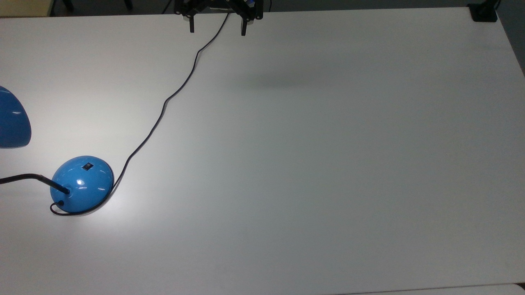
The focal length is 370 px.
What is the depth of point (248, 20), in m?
0.637
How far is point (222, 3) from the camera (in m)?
0.600
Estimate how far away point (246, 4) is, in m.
0.630
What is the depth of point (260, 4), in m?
0.606
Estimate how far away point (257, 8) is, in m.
0.613
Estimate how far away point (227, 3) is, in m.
0.591
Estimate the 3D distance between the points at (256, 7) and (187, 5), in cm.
11.8
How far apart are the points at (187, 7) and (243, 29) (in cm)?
10.5
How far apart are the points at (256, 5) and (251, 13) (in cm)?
2.5
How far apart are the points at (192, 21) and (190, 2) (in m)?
0.032
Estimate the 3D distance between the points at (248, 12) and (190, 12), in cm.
9.8
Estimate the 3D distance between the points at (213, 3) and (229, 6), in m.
0.028
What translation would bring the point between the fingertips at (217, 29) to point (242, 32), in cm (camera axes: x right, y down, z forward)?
4.5, 0.7, -0.4
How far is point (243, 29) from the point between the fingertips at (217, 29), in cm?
5.0
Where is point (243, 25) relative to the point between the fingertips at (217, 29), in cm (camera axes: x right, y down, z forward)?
4.7, -0.2, -1.6
